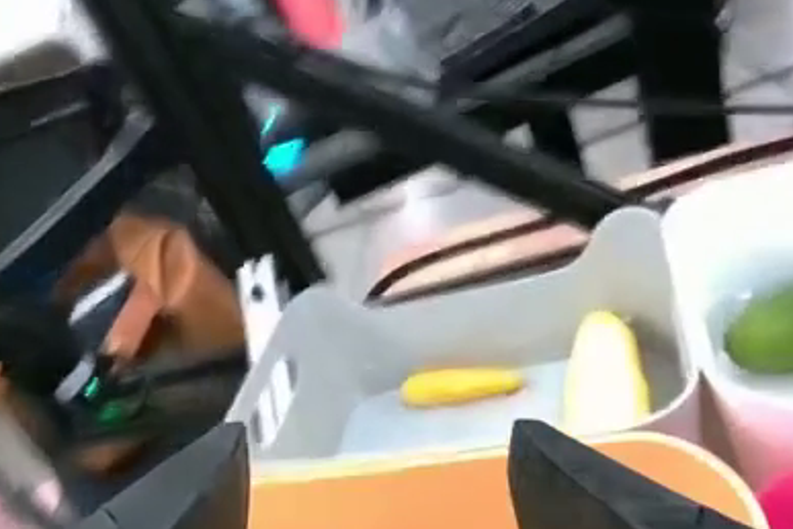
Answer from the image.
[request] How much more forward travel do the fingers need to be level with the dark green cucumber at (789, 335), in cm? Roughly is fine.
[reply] Approximately 16 cm.
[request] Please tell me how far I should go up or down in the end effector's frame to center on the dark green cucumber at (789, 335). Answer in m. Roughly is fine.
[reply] Go 0.04 m down.
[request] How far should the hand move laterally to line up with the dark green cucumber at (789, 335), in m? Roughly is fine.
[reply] Close to 0.18 m right.
